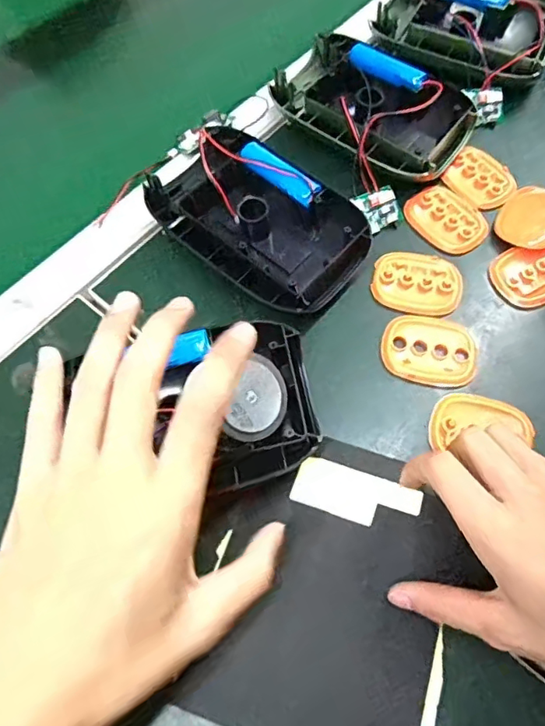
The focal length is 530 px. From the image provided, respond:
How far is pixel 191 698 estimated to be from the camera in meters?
0.286

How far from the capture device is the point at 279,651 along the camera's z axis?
0.966 ft

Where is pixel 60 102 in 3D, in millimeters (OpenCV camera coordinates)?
(-342, -428, 880)

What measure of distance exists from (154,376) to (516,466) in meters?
0.184

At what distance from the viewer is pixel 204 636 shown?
0.749ft

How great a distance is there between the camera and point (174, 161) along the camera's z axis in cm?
43.5

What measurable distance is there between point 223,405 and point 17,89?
81.8 cm

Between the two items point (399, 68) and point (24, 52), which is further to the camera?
point (24, 52)

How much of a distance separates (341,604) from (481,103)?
0.400 metres

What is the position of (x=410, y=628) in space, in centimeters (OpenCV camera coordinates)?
(7.5, 14.0, 28.7)

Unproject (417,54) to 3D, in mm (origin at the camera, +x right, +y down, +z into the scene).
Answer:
(128, -273, 441)

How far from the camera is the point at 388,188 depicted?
1.288 ft

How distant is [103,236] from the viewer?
1.343ft

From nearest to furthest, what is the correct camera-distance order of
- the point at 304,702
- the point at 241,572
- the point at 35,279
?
the point at 241,572, the point at 304,702, the point at 35,279

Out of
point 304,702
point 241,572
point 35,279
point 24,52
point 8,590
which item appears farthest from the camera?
point 24,52

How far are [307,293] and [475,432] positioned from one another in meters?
0.132

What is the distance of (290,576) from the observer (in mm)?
306

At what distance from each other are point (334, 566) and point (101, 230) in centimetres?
29.0

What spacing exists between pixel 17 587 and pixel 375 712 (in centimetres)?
18.6

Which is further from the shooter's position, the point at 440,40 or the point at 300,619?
the point at 440,40

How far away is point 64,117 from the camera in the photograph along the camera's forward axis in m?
0.895

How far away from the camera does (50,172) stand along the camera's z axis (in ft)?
2.996

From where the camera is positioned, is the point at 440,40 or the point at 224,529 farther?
the point at 440,40
